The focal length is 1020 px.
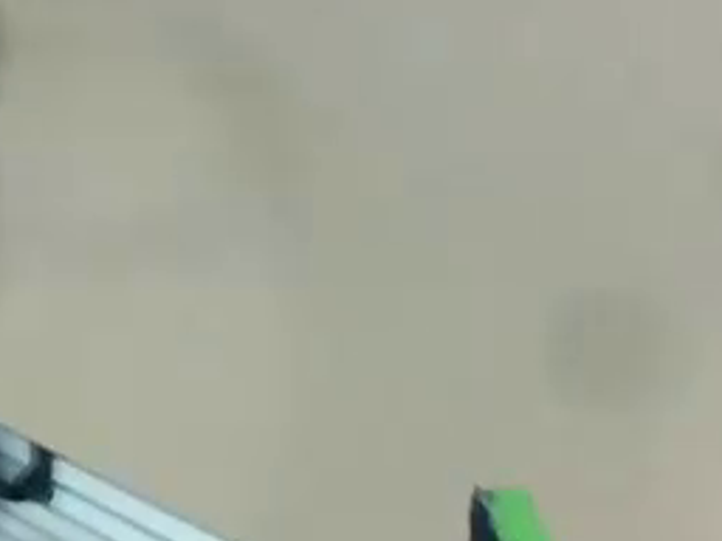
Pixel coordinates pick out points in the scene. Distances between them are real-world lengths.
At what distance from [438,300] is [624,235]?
3.46 inches

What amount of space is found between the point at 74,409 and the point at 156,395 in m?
0.070

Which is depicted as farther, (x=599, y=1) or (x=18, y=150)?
(x=18, y=150)

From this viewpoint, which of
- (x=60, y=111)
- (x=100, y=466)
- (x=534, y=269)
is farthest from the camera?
(x=100, y=466)

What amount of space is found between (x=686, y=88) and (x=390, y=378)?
0.606ft

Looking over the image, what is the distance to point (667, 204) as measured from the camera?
375mm

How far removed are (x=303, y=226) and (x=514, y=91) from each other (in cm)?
12.0

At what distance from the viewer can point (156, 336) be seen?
0.522 metres

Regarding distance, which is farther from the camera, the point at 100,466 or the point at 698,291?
the point at 100,466

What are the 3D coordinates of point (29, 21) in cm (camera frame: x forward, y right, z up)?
(50.5, -17.3, 13.2)

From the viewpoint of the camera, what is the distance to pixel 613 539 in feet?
1.389

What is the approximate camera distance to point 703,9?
34.8cm

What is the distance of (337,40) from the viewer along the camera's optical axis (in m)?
0.424

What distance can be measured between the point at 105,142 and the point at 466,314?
206 mm

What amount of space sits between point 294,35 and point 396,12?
5.0 centimetres

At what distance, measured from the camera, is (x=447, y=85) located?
0.406 meters

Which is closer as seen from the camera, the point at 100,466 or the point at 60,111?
the point at 60,111

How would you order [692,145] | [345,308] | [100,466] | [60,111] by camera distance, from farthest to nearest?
[100,466]
[60,111]
[345,308]
[692,145]

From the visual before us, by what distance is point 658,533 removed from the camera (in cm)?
41.2

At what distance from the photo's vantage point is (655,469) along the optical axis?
0.405 meters

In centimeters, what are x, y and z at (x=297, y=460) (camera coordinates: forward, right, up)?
(49.8, -3.0, -9.4)

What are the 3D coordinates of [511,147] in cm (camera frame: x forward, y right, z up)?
(39.9, 6.0, 4.8)

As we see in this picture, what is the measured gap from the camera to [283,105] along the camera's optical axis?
0.446 metres
